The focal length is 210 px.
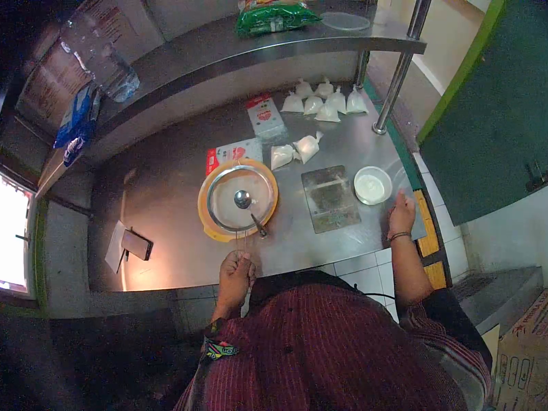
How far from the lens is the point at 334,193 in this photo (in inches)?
23.60

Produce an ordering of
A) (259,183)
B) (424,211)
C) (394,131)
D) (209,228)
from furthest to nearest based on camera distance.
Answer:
(394,131) > (424,211) > (259,183) > (209,228)

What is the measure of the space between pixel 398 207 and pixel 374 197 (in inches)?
3.96

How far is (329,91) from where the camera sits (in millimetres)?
675

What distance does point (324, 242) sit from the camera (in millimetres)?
566

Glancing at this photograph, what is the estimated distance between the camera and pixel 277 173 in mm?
648

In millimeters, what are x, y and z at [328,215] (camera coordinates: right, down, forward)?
(153, 29, 578)

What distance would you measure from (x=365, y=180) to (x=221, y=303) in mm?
486

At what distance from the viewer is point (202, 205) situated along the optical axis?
1.843 feet

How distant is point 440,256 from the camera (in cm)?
110.1

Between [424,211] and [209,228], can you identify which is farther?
[424,211]

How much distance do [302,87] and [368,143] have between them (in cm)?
33.6

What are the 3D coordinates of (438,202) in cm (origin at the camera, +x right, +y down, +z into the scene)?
(117.1, -2.9, 117.7)

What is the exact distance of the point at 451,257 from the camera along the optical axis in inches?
41.20

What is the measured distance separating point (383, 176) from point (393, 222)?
15.6 centimetres

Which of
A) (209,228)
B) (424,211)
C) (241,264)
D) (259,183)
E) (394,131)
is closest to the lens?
(241,264)

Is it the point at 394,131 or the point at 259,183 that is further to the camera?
the point at 394,131

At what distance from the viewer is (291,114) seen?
71.9cm

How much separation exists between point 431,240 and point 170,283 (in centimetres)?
152.3

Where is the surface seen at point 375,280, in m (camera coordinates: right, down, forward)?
(0.602, 0.454, 1.104)

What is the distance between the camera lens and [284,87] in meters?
0.737

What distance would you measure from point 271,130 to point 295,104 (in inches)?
5.42

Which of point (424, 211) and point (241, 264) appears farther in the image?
point (424, 211)
